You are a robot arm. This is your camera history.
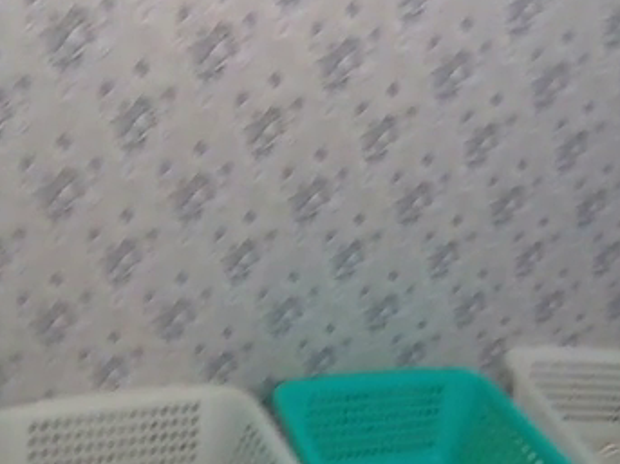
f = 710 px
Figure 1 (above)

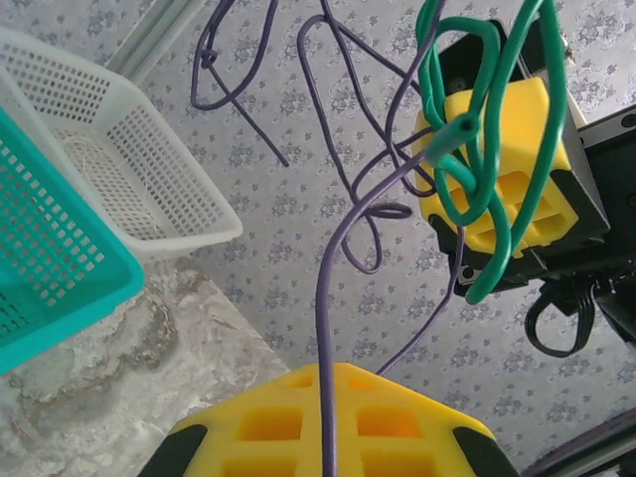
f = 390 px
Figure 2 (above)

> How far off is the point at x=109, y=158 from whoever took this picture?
around 64.7 centimetres
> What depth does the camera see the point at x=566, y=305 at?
around 20.3 centimetres
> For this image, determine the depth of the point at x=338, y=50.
around 61.6 centimetres
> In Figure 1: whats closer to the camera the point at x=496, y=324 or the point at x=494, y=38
the point at x=494, y=38
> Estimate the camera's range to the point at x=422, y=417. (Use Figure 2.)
around 6.6 centimetres
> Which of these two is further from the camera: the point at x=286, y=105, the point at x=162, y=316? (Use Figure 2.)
the point at x=286, y=105
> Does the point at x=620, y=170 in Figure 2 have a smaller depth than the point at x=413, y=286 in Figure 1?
yes
